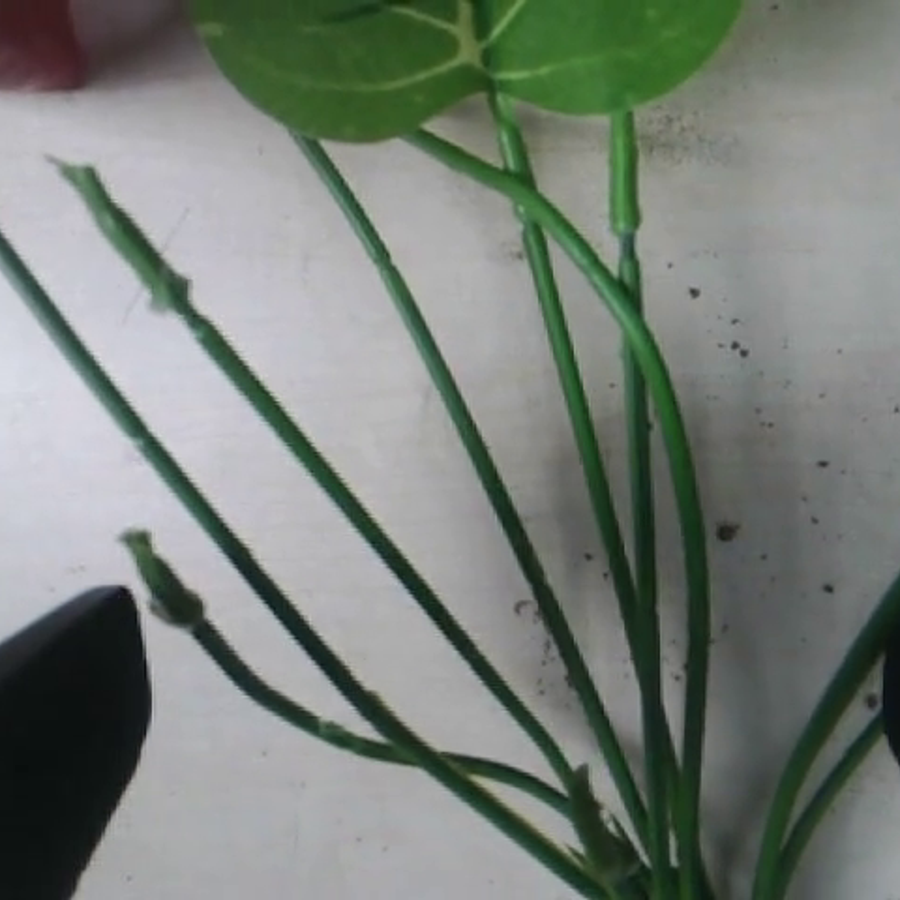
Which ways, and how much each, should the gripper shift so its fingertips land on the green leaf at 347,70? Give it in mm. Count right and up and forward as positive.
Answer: [-21, 71, 20]
